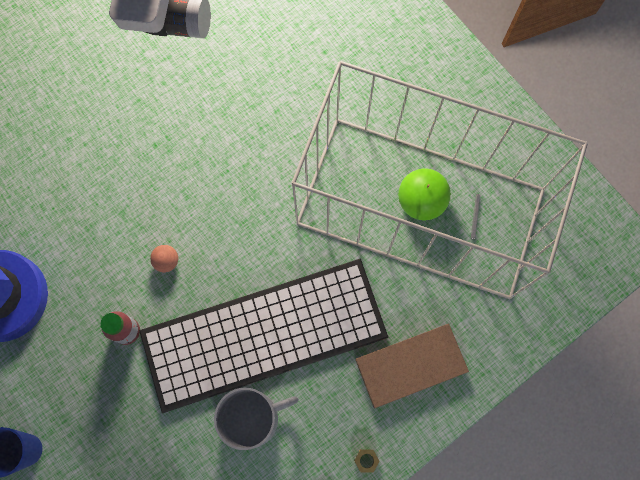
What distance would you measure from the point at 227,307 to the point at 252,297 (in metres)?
0.04

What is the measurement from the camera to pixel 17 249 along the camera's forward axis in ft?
3.91

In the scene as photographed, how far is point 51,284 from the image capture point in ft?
3.86

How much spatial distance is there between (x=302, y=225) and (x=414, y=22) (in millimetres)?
408

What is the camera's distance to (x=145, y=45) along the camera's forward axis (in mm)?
1278

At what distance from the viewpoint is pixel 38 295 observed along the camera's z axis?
113.9 centimetres

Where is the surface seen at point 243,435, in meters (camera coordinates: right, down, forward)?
(-0.114, 0.291, 1.118)

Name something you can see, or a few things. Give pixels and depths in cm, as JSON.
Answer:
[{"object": "keyboard", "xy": [262, 335], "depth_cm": 114.1}, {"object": "cup", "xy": [15, 449], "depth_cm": 111.3}]

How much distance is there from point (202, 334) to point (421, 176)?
1.347 ft

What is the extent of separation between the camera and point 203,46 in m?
1.28

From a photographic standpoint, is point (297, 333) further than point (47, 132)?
No

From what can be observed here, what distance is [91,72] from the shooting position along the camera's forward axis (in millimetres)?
1265

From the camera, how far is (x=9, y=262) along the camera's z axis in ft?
3.77

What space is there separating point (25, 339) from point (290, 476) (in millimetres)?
456

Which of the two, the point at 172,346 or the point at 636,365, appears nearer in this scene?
the point at 172,346

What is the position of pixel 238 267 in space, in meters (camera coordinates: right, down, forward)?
(-0.128, 0.043, 1.184)

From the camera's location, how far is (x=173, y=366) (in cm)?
113.0

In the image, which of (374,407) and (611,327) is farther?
(611,327)
